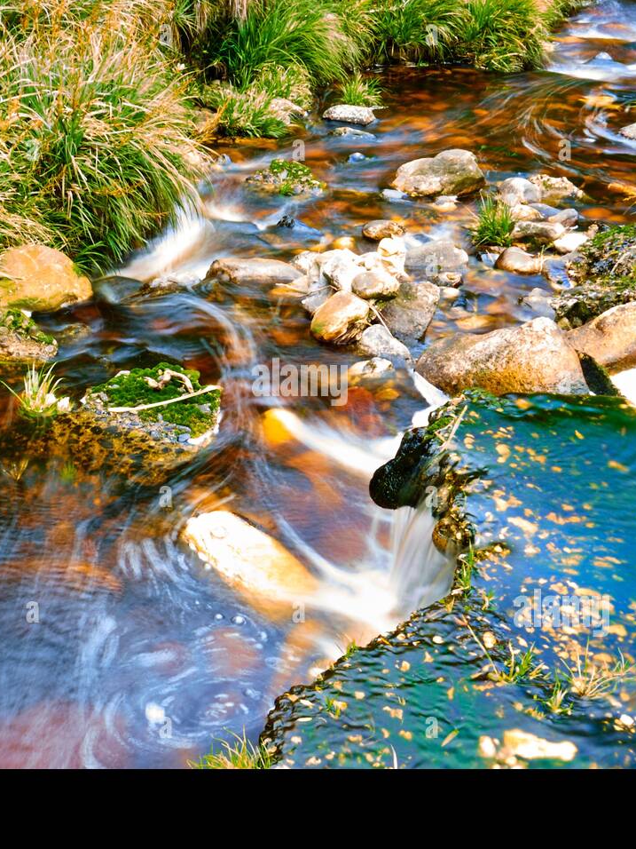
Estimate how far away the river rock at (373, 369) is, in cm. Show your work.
Edge pixels: (347, 376), (393, 364)
Actual size ≈ 37.3 cm
Apparent size = √((393 - 347)² + (376 - 364)²) = 48 px
Focal length ≈ 820 px
Distance from the camera = focal length · actual size / apparent size = 820 · 37.3 / 48 = 637.2 cm
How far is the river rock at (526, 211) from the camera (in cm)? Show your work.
Edge pixels: (511, 216), (543, 215)
Actual size ≈ 33.8 cm
Apparent size = √((543 - 511)² + (216 - 215)²) = 32 px
Distance from the camera = focal length · actual size / apparent size = 820 · 33.8 / 32 = 866.1 cm
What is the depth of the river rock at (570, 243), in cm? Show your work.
Edge pixels: (555, 251), (586, 233)
Actual size ≈ 36.0 cm
Apparent size = √((586 - 555)² + (251 - 233)²) = 36 px
Distance from the camera = focal length · actual size / apparent size = 820 · 36.0 / 36 = 820.0 cm
